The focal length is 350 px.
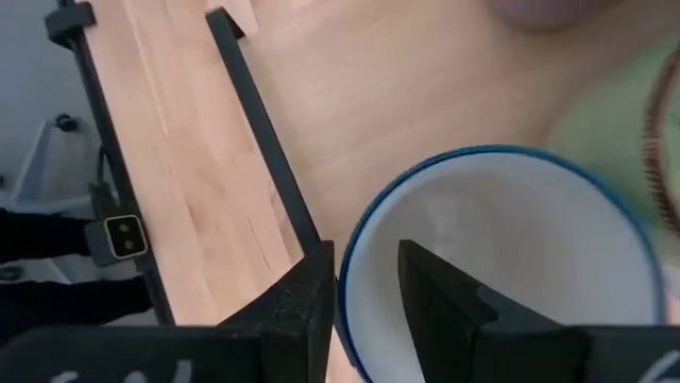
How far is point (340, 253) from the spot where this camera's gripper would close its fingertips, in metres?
0.097

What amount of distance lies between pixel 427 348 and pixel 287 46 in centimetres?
18.6

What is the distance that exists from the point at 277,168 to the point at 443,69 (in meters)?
0.110

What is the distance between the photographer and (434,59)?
19.8 centimetres

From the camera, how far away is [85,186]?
3.945 ft

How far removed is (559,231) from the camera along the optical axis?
112 millimetres

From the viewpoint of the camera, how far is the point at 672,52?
0.098 m

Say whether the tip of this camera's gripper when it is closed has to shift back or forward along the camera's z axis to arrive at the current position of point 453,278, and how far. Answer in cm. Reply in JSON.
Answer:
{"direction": "back", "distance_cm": 3.2}

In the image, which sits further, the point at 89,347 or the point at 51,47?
the point at 51,47

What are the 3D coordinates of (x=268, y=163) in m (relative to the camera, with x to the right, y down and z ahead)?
(-0.035, -0.016, 0.181)

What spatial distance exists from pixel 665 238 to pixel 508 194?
0.042 metres

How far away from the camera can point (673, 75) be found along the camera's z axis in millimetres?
93

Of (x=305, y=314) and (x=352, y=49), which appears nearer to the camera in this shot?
(x=305, y=314)

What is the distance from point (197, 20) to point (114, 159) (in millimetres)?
176

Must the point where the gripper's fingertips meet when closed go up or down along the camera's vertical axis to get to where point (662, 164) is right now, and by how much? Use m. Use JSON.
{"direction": "up", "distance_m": 0.026}

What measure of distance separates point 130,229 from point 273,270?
0.154 metres

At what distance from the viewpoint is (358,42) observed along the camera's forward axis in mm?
204

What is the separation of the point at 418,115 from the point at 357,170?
4.7 cm

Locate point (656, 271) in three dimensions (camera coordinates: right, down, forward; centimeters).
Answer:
(8.6, 2.1, 9.1)

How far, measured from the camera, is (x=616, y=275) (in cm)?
9.9

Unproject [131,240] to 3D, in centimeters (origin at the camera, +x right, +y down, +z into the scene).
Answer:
(-20.9, 4.9, 35.1)

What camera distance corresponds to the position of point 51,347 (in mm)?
35

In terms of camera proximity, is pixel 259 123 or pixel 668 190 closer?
pixel 668 190

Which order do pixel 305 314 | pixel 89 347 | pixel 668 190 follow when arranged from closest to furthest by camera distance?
pixel 89 347 < pixel 305 314 < pixel 668 190

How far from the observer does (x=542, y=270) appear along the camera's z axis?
119 millimetres

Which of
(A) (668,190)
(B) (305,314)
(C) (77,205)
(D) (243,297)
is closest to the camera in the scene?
(B) (305,314)

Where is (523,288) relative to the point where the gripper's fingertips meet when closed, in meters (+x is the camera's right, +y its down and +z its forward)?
(0.057, 0.016, 0.014)
